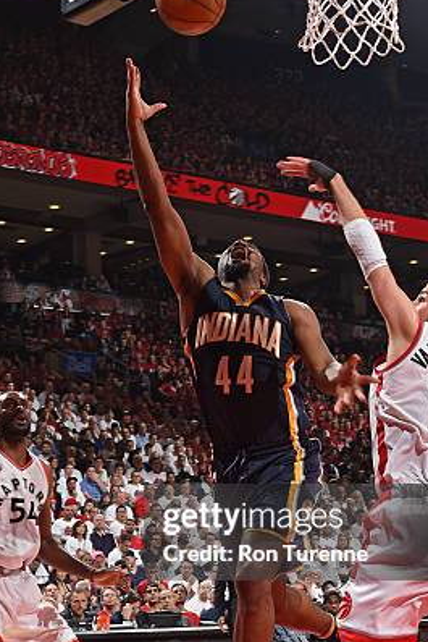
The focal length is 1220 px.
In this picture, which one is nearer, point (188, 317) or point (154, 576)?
point (188, 317)

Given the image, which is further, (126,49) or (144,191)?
(126,49)

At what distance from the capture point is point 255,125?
2743cm

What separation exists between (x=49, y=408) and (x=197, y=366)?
40.3 ft

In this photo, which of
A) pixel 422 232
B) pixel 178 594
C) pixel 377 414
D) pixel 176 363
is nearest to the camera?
pixel 377 414

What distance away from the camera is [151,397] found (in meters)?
20.5

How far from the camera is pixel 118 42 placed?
91.7ft

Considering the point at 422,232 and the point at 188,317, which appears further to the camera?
the point at 422,232

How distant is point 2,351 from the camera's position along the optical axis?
19.7m

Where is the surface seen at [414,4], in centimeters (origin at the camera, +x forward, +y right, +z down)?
(2749, 449, -709)

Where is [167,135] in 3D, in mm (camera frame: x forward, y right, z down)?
(24444, -935, -3708)

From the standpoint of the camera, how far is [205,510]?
1586 cm

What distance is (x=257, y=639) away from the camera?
511 centimetres

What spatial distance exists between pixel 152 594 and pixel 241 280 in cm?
749

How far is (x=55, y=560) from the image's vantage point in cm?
594

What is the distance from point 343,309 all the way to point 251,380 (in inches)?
885

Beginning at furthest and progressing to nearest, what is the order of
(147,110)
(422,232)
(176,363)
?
(422,232) → (176,363) → (147,110)

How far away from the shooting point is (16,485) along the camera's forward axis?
5.79 metres

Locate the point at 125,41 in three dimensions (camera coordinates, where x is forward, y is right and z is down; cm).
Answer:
(2813, -204, -640)

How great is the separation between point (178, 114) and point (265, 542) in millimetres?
21563

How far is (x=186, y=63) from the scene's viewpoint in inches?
1111

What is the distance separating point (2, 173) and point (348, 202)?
1807cm

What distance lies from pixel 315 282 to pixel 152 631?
1870 cm
